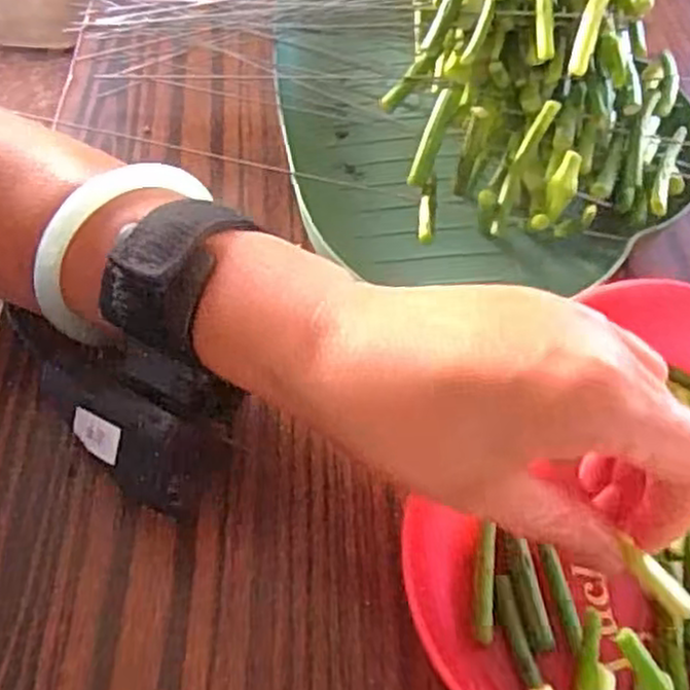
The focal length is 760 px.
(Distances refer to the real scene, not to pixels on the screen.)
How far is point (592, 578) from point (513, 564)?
2.8cm

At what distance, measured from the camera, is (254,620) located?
0.26m

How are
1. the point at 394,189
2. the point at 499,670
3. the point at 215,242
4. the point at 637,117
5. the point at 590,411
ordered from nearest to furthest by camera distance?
the point at 590,411 → the point at 215,242 → the point at 499,670 → the point at 637,117 → the point at 394,189

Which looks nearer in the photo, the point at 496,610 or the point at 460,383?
the point at 460,383

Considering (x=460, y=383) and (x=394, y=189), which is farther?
(x=394, y=189)

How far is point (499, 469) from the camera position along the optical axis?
0.21 m

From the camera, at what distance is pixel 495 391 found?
7.94 inches

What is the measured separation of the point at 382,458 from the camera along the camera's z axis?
21.5cm

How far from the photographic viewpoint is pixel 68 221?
0.24 m

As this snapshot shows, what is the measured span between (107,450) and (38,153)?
0.352 feet

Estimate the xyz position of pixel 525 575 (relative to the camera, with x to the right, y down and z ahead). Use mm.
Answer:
(58, 73, 266)

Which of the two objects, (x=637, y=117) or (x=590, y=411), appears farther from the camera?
(x=637, y=117)

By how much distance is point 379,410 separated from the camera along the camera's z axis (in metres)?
0.21

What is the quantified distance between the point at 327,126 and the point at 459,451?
0.23 meters

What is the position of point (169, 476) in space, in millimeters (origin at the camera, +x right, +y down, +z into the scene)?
(-64, 46, 280)

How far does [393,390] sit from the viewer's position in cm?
20.7

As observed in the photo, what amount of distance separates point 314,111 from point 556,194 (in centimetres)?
14.1

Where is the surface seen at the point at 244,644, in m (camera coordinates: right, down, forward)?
(-0.033, 0.094, 0.261)

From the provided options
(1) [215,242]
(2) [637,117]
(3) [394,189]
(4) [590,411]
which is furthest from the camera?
(3) [394,189]

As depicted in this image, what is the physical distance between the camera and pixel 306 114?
1.252 ft

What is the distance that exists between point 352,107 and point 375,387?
0.714ft

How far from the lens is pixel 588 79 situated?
328 mm

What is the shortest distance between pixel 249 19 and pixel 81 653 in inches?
11.24
